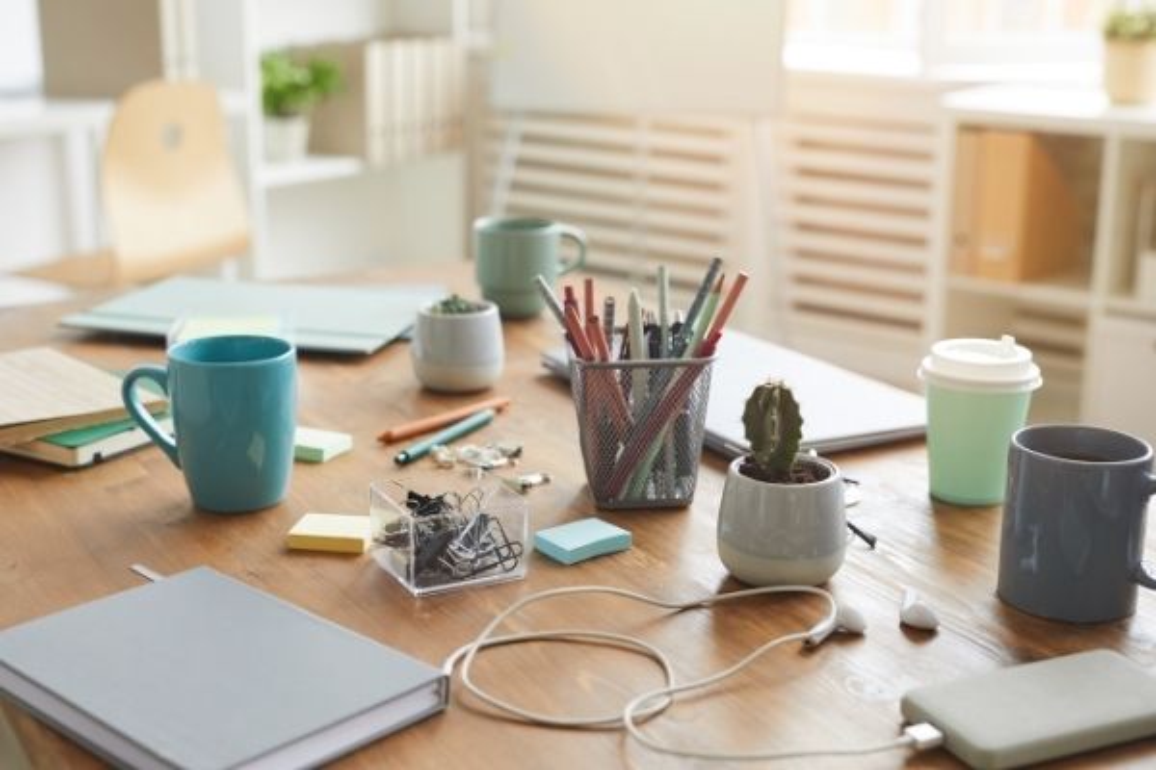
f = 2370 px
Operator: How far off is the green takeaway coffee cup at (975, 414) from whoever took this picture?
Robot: Depth: 147 cm.
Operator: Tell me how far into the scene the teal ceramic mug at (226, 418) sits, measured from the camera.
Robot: Approximately 144 cm.
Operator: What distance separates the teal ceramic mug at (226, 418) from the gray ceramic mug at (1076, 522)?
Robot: roughly 51 cm
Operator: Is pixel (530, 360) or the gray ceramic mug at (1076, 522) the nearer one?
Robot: The closer one is the gray ceramic mug at (1076, 522).
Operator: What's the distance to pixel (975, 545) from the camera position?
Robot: 142 cm from the camera.
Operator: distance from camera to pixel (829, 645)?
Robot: Approximately 128 cm.
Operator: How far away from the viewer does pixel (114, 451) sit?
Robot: It's about 156 cm away.
